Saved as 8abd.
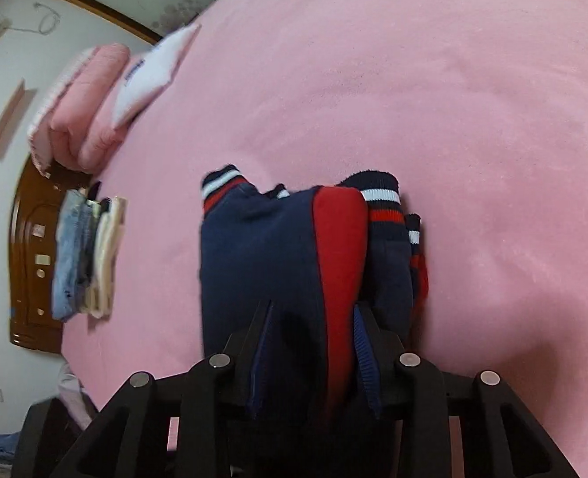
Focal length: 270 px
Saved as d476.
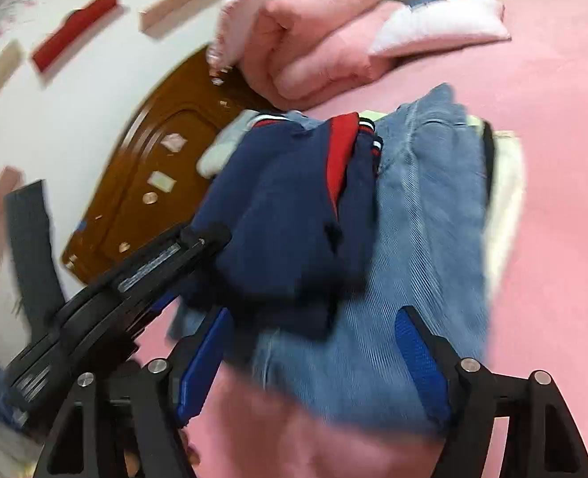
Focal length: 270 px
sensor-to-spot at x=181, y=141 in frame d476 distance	101.6 cm
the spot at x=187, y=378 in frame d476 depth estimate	6.7 cm
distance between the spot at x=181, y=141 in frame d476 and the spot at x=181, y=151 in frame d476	4.0 cm
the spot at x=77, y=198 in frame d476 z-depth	108.0 cm
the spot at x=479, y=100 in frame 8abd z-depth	15.9 cm
